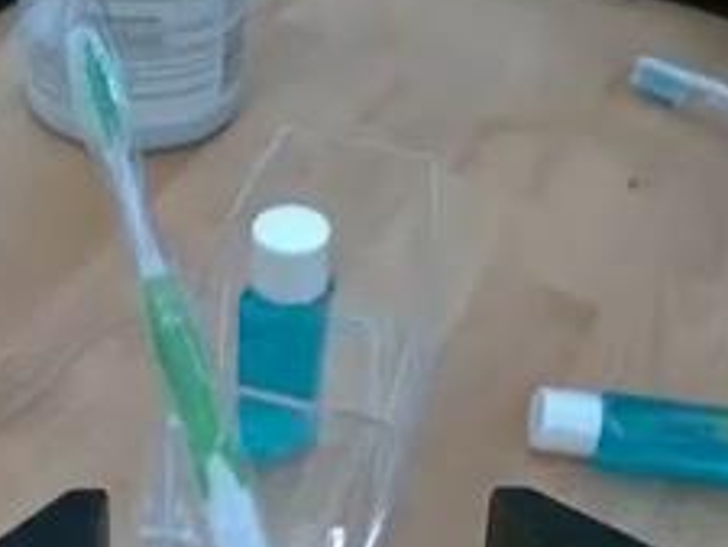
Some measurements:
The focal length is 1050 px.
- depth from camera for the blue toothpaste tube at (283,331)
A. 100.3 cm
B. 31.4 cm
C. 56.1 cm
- B.
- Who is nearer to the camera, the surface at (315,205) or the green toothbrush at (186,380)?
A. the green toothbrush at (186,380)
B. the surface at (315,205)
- A.
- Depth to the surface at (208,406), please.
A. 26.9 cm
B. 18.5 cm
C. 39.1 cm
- A.
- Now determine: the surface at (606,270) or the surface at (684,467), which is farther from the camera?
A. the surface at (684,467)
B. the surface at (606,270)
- B.
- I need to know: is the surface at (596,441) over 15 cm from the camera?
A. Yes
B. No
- A.
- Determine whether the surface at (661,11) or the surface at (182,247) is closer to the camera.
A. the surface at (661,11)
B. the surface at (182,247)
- B.
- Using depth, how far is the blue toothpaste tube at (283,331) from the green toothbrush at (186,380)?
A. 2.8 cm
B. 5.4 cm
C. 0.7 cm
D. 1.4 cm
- B.
